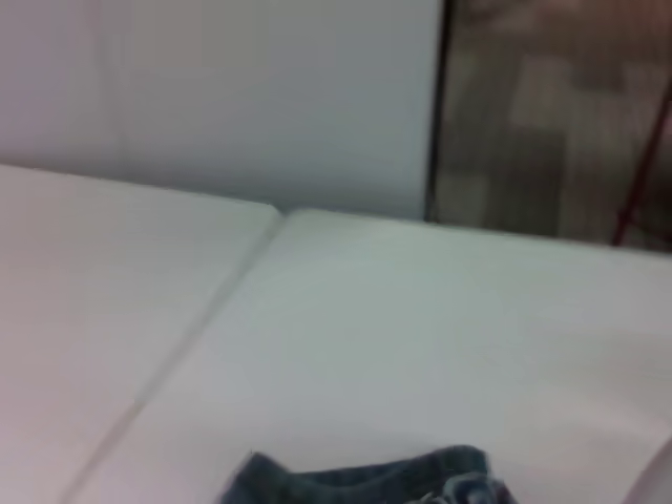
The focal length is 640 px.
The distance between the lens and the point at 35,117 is 83 cm.
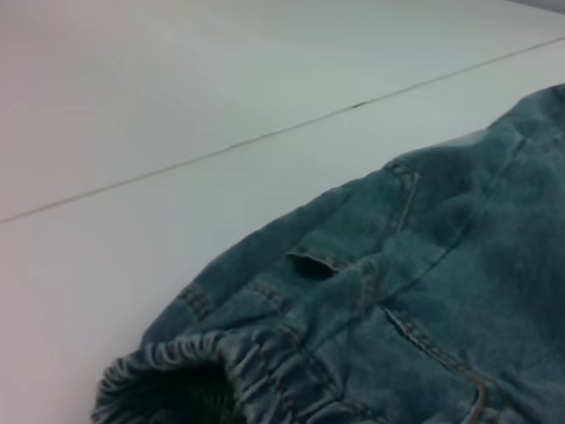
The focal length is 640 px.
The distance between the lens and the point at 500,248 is 35 cm.
